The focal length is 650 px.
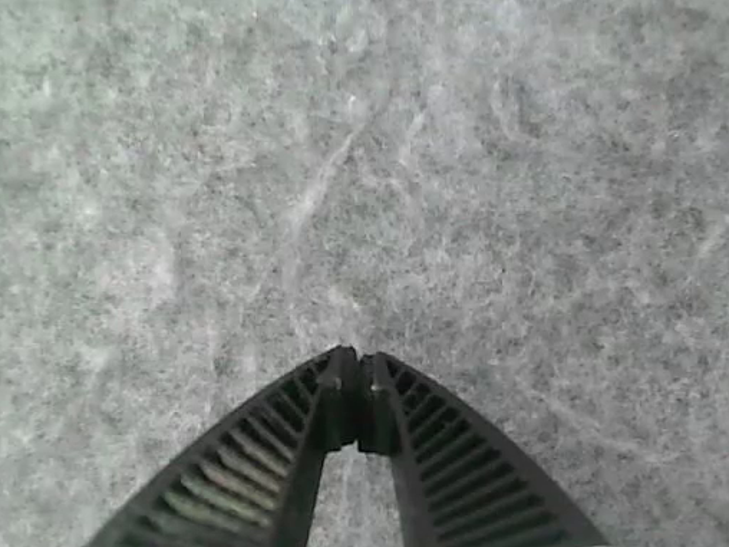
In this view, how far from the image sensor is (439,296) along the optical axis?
0.137m

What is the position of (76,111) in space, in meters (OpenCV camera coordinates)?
(-0.064, -0.036, 0.148)

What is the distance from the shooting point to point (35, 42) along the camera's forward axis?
0.494ft

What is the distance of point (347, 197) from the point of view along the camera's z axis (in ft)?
0.461

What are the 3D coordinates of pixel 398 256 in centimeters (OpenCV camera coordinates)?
(0.7, -0.4, 13.9)

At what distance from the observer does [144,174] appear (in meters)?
0.145

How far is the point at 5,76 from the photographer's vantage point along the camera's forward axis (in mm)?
150

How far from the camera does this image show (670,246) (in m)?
0.134

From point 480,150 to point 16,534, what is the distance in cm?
12.6

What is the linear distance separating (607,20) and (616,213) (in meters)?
0.042

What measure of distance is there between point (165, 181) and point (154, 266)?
0.062 ft

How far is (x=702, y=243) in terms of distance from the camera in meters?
0.133

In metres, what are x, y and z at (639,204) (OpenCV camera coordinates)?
(0.058, -0.014, 0.135)

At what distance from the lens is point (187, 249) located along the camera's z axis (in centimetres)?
14.3

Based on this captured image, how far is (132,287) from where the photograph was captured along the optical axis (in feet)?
0.470

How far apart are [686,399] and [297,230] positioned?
0.088 meters

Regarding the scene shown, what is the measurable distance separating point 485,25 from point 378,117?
3.1cm

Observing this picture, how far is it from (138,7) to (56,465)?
0.101 meters
